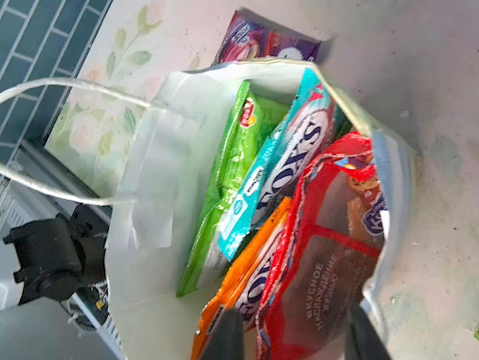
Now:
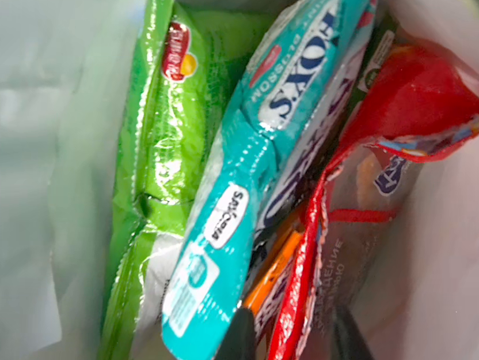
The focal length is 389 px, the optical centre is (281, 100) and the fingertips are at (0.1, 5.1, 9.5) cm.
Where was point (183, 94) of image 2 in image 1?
[247, 134]
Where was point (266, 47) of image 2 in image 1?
[285, 111]
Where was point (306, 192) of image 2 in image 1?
[296, 183]
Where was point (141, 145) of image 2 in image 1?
[224, 158]
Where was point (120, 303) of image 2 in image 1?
[198, 249]
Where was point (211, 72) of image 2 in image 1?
[262, 126]
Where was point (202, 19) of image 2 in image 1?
[262, 101]
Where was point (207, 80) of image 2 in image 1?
[260, 130]
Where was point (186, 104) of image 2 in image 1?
[248, 139]
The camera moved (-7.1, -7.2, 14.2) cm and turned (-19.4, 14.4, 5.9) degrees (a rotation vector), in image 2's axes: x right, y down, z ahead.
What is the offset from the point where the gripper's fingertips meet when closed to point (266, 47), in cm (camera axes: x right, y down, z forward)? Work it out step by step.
Same point in image 1: (285, 111)
Lens distortion: small
Without the rotation = (285, 111) rotated by (19.4, -14.4, -5.9) degrees = (176, -22)
Parallax in x = 176 - 266 = -90 px
Pixels from centre = 176 - 281 = -105 px
Depth = (focal length · move right - pixels from centre · move ahead) / parallax = (389 · (-7.1) - (-105) · 14.2) / (-90) = (-2761.9 - (-1491)) / (-90) = -1270.9 / (-90) = 14.1 cm
Right of the camera = (x - centre x) · depth / focal length = (266 - 281) · 14.1 / 389 = -0.5 cm
Down from the camera = (y - centre y) · depth / focal length = (47 - 100) · 14.1 / 389 = -1.9 cm
Offset = (right, down, depth) - fingertips = (-0.5, -1.9, 14.1) - (0.1, 5.1, 9.5) = (-0.6, -7.0, 4.6) cm
Between the fingers? no
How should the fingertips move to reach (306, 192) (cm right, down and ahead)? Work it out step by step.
Same point in image 1: (296, 183)
Lens distortion: small
Without the rotation = (296, 183) rotated by (19.4, -14.4, -5.9) degrees = (198, 53)
Parallax in y = 53 - 192 = -139 px
Pixels from centre = 53 - 100 = -47 px
Depth = (focal length · move down - pixels from centre · move ahead) / parallax = (389 · (-7.2) - (-47) · 14.2) / (-139) = (-2800.8 - (-667.4)) / (-139) = -2133.4 / (-139) = 15.3 cm
Right of the camera ≈ 1.0 cm
Down from the camera ≈ 3.3 cm
Offset = (right, down, depth) - fingertips = (1.0, 3.3, 15.3) - (0.1, 5.1, 9.5) = (0.9, -1.8, 5.8) cm
Between the fingers? no
